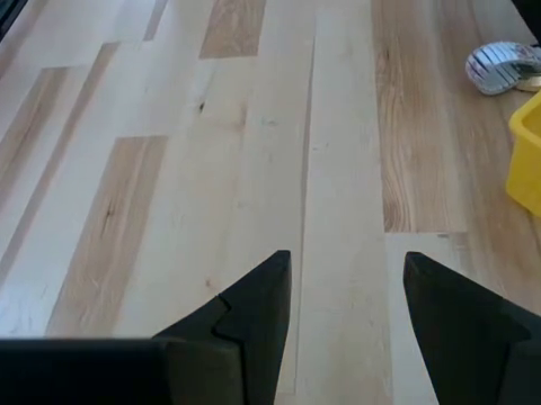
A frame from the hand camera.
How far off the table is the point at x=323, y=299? 0.0 in
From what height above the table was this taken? 7.2 in
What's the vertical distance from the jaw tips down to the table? 3.1 in
